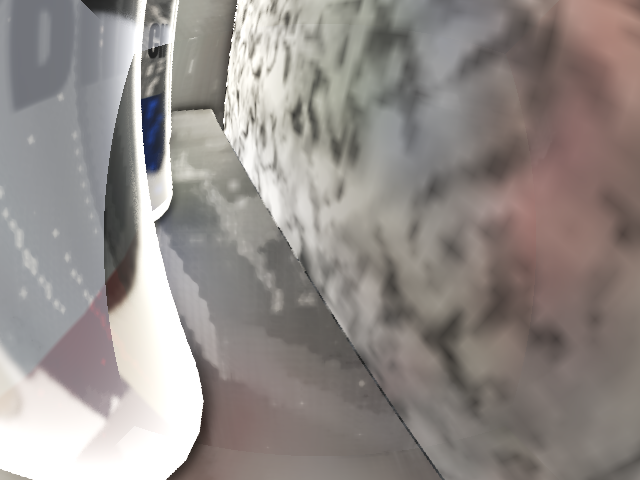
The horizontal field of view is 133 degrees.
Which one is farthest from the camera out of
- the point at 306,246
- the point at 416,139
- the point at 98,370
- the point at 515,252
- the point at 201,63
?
the point at 201,63

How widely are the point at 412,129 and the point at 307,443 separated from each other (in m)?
0.109

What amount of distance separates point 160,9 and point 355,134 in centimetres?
10.8

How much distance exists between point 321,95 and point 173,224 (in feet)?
0.350

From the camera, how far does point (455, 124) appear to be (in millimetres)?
72

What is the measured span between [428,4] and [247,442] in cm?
15.3

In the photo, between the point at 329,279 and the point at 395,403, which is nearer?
the point at 395,403

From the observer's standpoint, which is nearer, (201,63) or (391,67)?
(391,67)

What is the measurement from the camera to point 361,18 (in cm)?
9.4

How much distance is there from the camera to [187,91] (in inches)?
12.46

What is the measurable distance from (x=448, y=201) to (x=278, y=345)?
0.077 m

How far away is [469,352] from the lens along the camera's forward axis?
0.078 m

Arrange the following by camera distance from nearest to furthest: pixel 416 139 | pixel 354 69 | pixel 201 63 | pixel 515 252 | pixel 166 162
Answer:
pixel 515 252 → pixel 416 139 → pixel 354 69 → pixel 166 162 → pixel 201 63

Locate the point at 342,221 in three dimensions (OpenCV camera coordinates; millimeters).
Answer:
(11, -9, 137)

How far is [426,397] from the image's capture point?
98mm

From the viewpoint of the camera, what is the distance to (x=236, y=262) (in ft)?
0.406

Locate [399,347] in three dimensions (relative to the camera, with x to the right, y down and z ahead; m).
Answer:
(0.035, 0.047, 0.111)

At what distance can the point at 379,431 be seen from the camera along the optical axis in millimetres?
74

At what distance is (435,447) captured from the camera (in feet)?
0.304

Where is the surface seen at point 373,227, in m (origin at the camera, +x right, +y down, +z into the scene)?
(0.023, -0.005, 0.116)

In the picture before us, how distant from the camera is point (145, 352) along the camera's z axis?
0.106 ft

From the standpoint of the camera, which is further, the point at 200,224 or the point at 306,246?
the point at 306,246

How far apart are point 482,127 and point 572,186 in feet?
0.100
